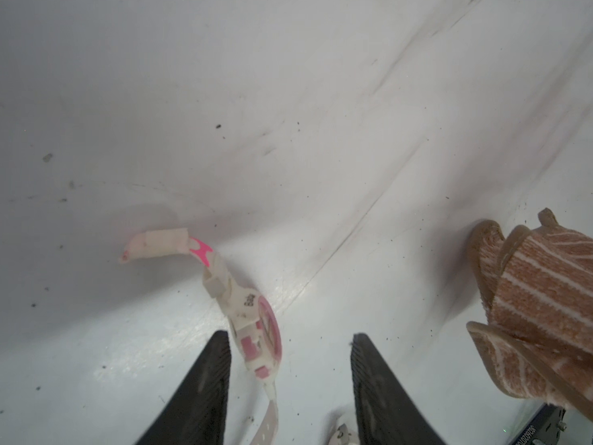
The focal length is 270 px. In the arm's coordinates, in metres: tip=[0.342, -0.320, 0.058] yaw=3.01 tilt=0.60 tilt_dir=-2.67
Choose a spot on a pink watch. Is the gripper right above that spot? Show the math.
Pink watch: at (259, 337)
Going straight down, the gripper lands at: (257, 296)
Offset right in the image: about -0.009 m
Offset up in the image: about -0.002 m
Image right, in the arm's axes = (cos(yaw), sin(yaw)) = (cos(3.01), sin(3.01)) = (-0.991, 0.131)
Image up, in the arm's axes = (-sin(yaw), cos(yaw)) = (-0.131, -0.991)
Move = offset right * image right + offset up * image up = -0.009 * (-0.991, 0.131) + (-0.002) * (-0.131, -0.991) = (0.009, 0.001) m
Target = tip + move = (0.342, -0.320) + (0.009, 0.001) = (0.351, -0.319) m
Length of the move = sqrt(0.009^2 + 0.001^2) = 0.009 m
Lined up (within 0.02 m)? 0.009 < 0.02, so yes
